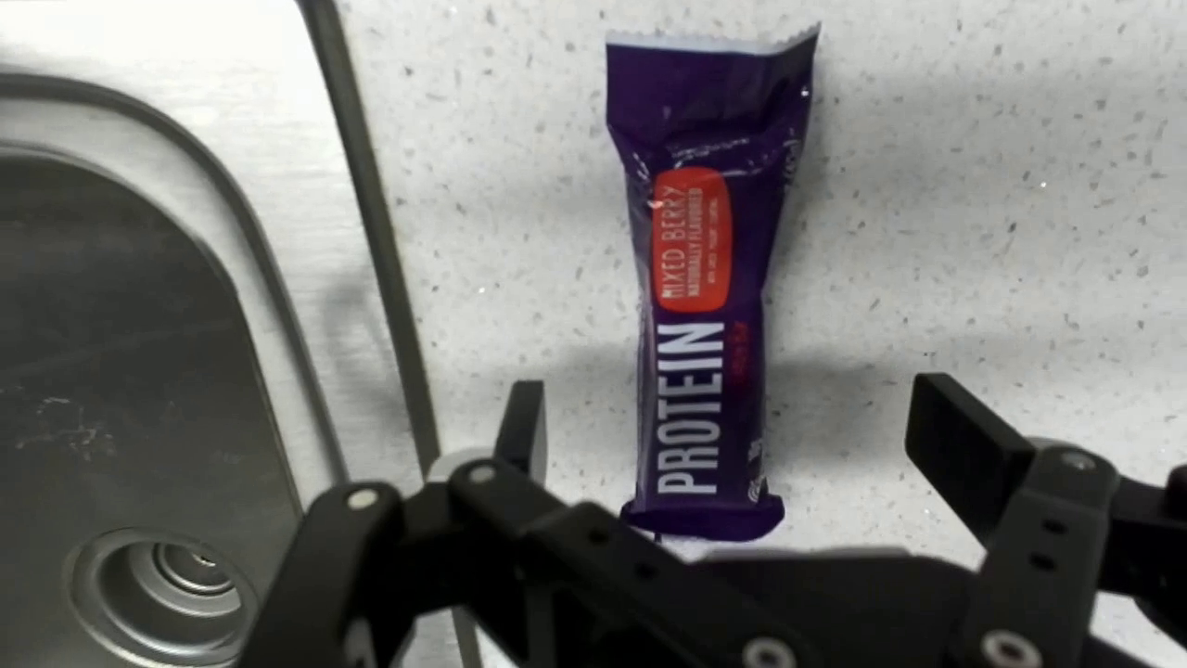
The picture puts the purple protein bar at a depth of 15.4 centimetres.
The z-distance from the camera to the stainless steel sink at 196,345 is 33.9 centimetres.
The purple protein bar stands 2.7 centimetres high.
